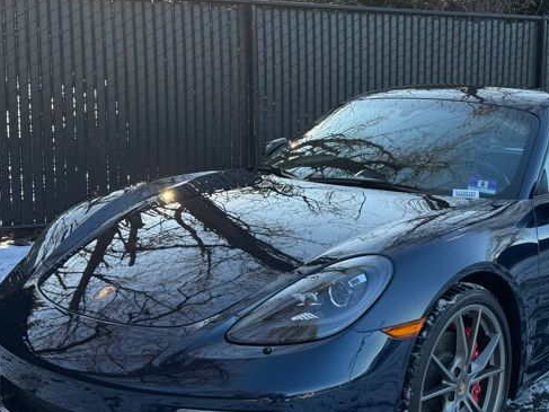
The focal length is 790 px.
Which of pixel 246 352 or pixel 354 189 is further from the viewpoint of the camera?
pixel 354 189

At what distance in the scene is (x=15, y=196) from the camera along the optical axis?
6.67 m

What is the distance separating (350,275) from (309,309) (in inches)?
7.4

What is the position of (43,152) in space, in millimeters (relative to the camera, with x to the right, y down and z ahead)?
(-1858, -437, 6725)

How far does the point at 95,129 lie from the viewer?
689 centimetres

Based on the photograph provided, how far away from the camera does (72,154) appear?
6836 millimetres

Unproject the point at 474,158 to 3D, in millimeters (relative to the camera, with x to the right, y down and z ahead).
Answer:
(892, -212, 3454)

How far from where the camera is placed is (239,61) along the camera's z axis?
7365 mm

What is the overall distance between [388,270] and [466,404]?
0.60 metres

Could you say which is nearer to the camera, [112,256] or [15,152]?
[112,256]

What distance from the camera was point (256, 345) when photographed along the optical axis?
7.75 ft

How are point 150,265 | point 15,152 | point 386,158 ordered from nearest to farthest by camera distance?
1. point 150,265
2. point 386,158
3. point 15,152

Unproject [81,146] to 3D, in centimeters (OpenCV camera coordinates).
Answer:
(-159, -50, 686)

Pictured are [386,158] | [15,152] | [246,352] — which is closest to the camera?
[246,352]

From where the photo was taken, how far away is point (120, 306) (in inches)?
106

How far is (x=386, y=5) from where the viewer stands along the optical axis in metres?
13.1

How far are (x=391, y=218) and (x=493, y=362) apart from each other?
2.15 feet

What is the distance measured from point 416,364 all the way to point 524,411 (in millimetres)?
1091

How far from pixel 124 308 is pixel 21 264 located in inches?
34.5

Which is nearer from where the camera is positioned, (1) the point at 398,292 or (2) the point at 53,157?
(1) the point at 398,292

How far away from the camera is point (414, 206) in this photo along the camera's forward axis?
3098mm

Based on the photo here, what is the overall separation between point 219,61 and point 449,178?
4.29 m

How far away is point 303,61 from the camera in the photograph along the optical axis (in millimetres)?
7621
